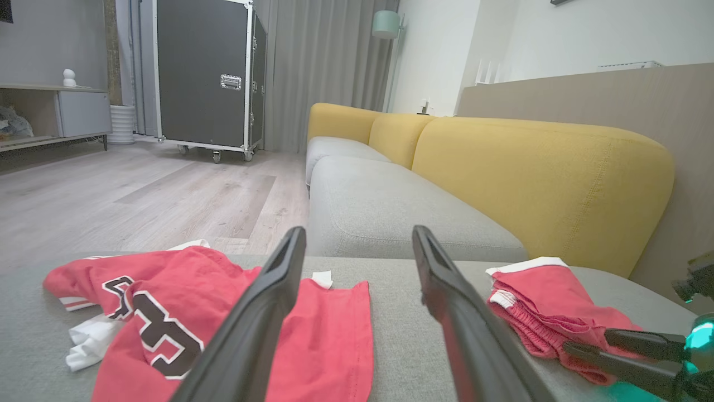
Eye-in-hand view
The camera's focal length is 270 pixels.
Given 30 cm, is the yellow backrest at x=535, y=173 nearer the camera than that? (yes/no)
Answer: no
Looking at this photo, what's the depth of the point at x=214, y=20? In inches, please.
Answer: Its depth is about 78.8 in.
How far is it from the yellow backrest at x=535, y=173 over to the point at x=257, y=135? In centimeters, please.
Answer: 262.2 cm or so.
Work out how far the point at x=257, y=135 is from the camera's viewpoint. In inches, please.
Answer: The camera is 109.9 in from the point at x=257, y=135.
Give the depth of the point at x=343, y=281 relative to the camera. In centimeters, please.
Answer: Approximately 37.1 cm.
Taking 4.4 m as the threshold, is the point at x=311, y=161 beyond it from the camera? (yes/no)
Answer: no
